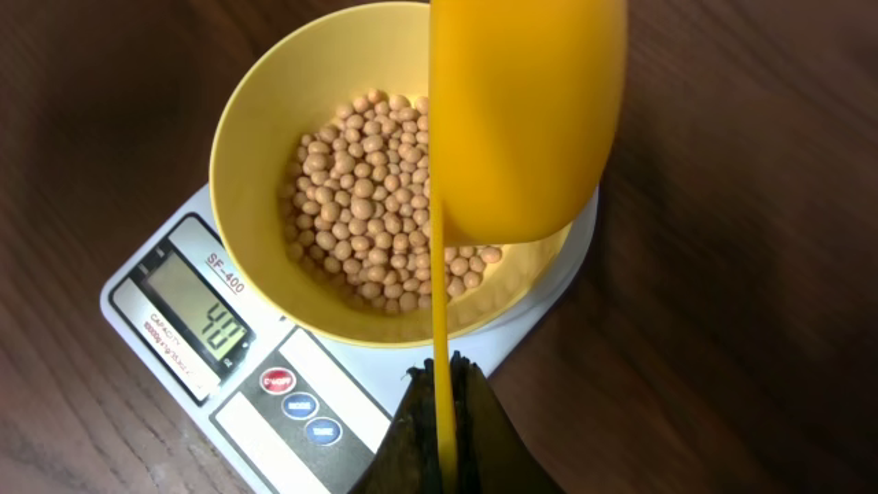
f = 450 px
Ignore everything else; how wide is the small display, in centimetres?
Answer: 1.7 centimeters
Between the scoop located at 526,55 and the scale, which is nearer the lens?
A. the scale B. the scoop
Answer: B. the scoop
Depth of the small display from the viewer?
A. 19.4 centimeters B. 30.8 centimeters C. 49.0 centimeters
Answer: A. 19.4 centimeters
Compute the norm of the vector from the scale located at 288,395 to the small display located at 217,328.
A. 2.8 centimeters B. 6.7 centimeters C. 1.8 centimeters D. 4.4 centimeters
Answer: D. 4.4 centimeters
